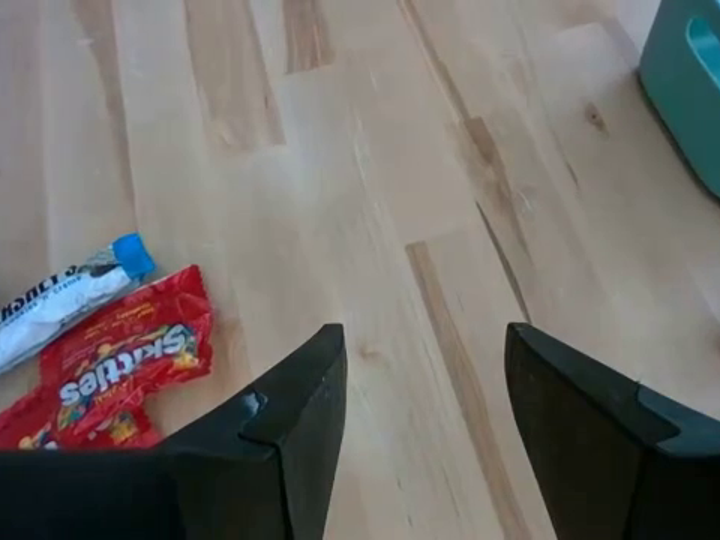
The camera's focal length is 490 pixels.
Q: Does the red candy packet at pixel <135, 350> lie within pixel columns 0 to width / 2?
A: Yes
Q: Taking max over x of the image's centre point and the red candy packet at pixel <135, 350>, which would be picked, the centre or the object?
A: The centre
